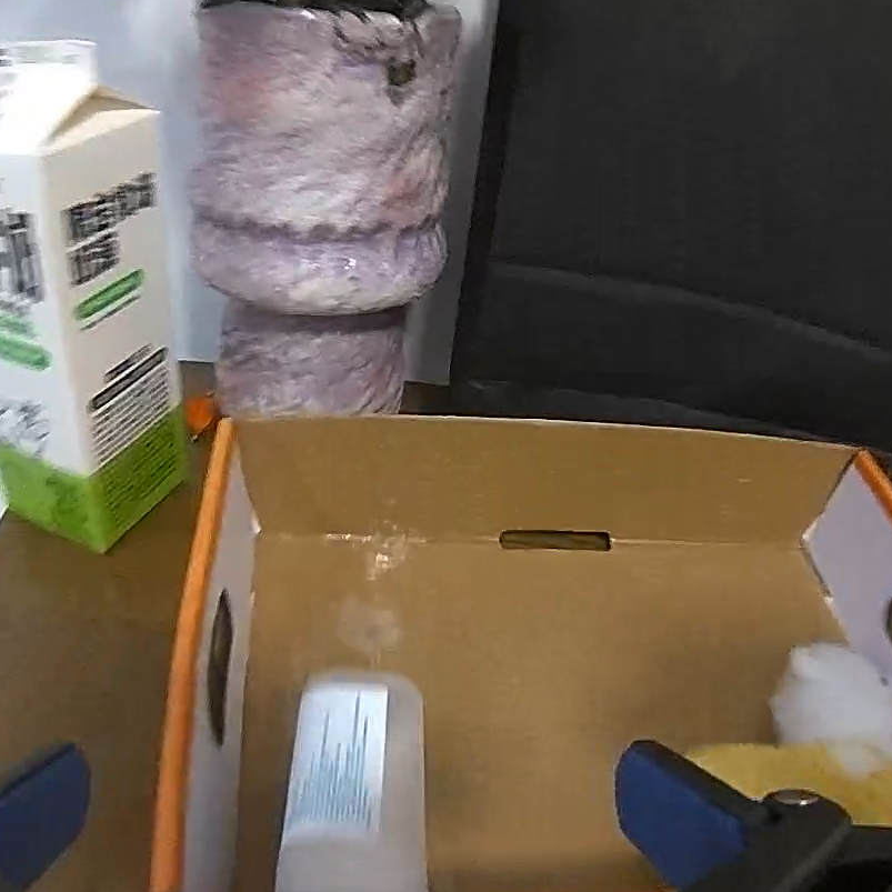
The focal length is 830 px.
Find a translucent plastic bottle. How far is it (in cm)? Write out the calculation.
Pixel: (354, 791)
Opposite edges: (287, 794), (425, 796)
Size in the image = sqrt((425 - 287)**2 + (796 - 794)**2) = 138 px
True size ~ 4.1 cm
Distance = focal length * true size / size in the image = 830 * 4.1 / 138 = 24.7 cm
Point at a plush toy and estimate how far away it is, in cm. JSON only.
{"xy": [838, 735], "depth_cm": 26.6}
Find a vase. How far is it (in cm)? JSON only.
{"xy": [321, 202], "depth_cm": 34.0}
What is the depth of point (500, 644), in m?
0.358
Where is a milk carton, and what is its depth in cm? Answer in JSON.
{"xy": [66, 291], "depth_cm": 29.5}
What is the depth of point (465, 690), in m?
0.339
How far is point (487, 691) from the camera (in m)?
0.339
